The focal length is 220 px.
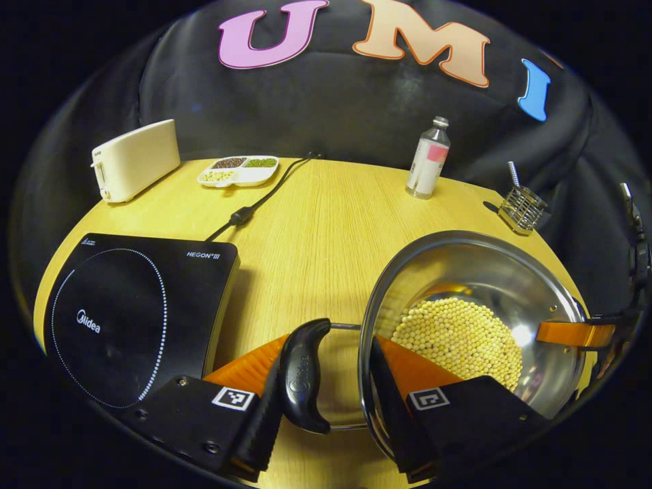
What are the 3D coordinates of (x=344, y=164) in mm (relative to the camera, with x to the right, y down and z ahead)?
(44, -222, 494)

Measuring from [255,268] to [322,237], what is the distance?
0.095 meters

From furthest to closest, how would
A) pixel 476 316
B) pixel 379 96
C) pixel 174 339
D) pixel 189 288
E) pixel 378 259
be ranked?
pixel 379 96, pixel 378 259, pixel 476 316, pixel 189 288, pixel 174 339

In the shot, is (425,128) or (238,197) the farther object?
(425,128)

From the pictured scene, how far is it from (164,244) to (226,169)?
0.288m

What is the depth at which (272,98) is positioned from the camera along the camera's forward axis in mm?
418

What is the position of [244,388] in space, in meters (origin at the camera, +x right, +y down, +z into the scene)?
(-0.037, 0.071, 0.070)

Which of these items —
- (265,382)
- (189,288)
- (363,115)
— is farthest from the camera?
(363,115)

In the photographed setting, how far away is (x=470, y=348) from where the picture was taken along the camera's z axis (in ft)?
0.493

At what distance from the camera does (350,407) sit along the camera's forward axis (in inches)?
4.84

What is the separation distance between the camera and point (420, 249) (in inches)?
6.11

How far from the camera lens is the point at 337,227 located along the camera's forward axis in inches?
11.50

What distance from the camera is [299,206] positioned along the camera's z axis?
32.8 centimetres

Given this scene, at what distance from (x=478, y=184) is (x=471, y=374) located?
60.5 cm

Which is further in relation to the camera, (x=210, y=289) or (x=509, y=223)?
(x=509, y=223)

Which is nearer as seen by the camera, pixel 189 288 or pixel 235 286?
pixel 189 288

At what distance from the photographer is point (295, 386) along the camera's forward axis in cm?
7.8

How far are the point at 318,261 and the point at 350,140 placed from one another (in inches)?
15.95

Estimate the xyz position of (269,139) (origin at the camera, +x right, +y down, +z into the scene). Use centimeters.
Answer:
(-15.2, -31.9, 50.7)

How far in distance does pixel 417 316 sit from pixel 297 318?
0.109 meters

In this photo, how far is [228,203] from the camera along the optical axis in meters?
0.324

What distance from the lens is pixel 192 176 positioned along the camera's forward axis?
406 mm

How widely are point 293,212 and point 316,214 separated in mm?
35
